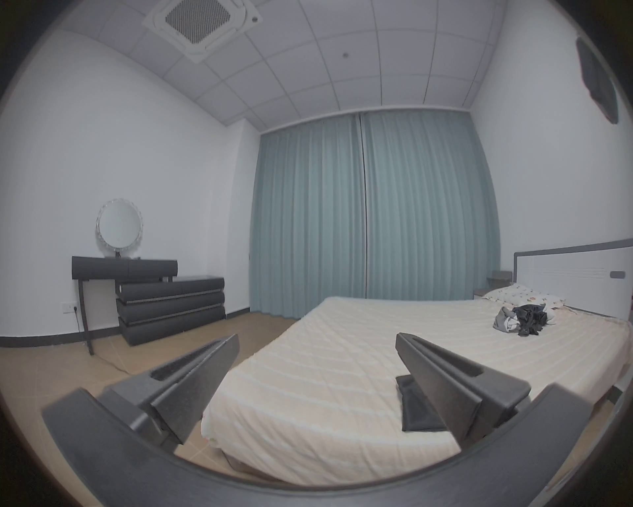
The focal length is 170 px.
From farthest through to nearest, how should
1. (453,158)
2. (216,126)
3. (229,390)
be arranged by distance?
(216,126) > (453,158) > (229,390)

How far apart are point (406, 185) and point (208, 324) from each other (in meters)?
2.90

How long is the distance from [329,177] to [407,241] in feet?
4.12

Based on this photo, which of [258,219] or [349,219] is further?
[258,219]

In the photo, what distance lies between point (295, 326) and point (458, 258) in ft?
6.26

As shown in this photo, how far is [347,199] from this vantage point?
2033 mm

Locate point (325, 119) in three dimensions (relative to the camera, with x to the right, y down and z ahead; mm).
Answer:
(164, -2030, 2198)

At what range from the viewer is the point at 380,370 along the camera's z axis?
0.48 m

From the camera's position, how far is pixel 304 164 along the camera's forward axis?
7.408 ft

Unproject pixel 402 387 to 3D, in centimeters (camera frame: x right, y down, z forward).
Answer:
(22.9, 35.0, 34.7)

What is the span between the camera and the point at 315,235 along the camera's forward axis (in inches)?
84.22

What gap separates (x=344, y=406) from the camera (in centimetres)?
33.2

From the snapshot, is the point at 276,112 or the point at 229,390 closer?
the point at 229,390

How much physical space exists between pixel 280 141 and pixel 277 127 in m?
0.29

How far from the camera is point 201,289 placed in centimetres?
173.1

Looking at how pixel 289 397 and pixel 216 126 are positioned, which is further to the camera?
pixel 216 126

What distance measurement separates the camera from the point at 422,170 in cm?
174.9

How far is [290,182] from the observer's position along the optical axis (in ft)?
7.55

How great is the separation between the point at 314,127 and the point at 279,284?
2383 mm

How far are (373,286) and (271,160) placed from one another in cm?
233.8

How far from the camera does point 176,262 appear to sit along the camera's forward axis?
4.809ft

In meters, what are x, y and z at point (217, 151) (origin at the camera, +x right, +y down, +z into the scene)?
(-1.485, -1.557, 2.160)

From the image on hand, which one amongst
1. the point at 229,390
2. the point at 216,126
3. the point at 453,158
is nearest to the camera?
the point at 229,390
